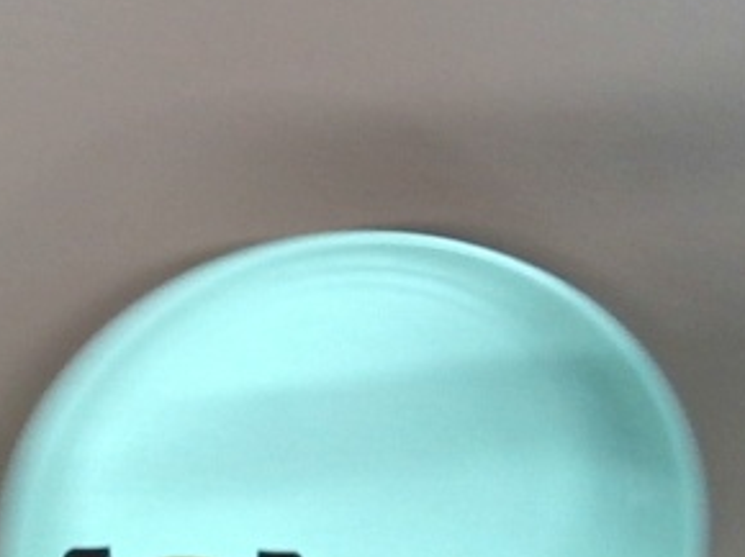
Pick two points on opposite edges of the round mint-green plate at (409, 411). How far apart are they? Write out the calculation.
Physical size ≈ 19.2 cm
Opposite edges: (43, 402), (704, 529)
Size in pixels = √((704 − 43)² + (529 − 402)²) = 673 px
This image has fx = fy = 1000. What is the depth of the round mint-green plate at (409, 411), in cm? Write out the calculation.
Depth = focal length × physical size ÷ size in pixels = 1000 × 19.2 ÷ 673 = 28.5 cm
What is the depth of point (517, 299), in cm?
27.7
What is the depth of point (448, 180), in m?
0.283
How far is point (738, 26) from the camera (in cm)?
27.8
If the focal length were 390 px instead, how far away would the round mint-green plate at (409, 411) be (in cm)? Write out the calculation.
Depth = focal length × physical size ÷ size in pixels = 390 × 19.2 ÷ 673 = 11.1 cm
